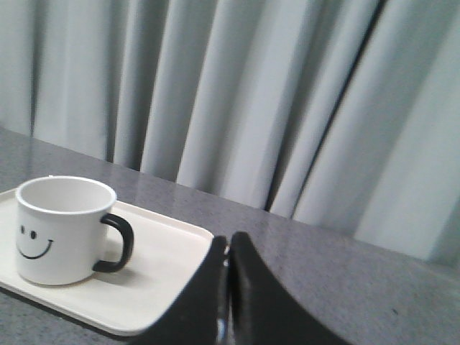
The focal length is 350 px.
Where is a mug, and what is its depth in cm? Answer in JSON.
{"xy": [65, 215], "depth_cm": 32.6}
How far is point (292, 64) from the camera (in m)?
0.59
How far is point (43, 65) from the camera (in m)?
0.75
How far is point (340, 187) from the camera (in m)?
0.62
